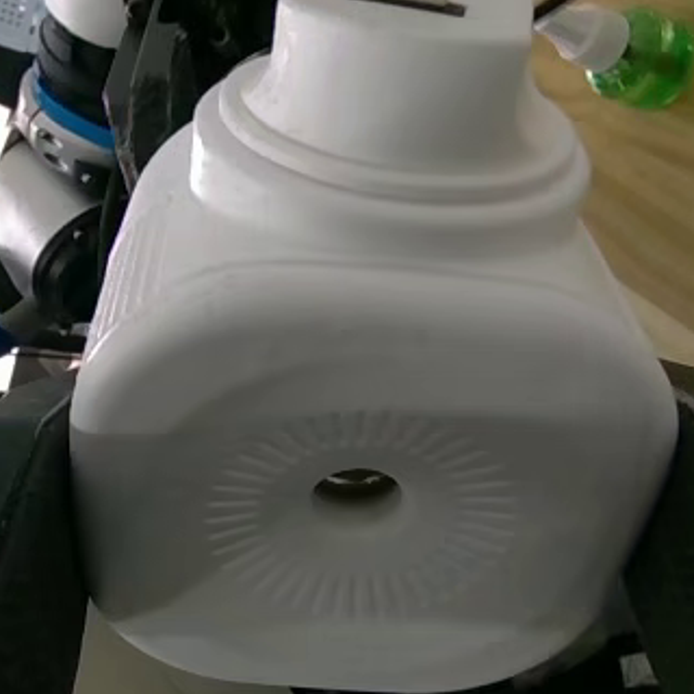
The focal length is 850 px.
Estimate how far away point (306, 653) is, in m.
0.096
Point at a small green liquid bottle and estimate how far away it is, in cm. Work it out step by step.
Pixel: (653, 72)
Edges: (623, 103), (673, 20)
Size in the image = sqrt((673 - 623)**2 + (103 - 20)**2) = 97 px
Actual size ~ 4.3 cm
Depth = focal length * actual size / size in the image = 850 * 4.3 / 97 = 37.7 cm
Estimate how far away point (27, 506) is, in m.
0.070
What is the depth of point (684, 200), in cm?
38.8
